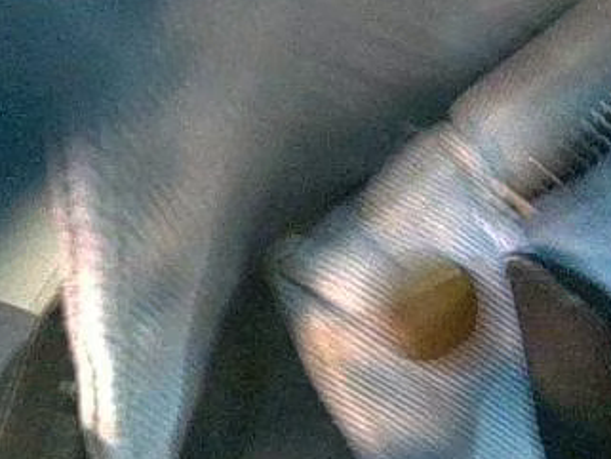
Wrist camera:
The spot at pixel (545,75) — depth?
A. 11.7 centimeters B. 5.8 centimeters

A

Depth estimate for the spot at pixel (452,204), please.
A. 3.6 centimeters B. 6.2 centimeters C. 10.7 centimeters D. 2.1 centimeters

C

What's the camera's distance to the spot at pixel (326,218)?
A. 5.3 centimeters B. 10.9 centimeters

B

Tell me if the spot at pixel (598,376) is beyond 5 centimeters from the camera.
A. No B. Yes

B

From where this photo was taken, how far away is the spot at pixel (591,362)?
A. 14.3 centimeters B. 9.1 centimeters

B

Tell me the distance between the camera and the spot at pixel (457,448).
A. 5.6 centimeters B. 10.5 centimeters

B

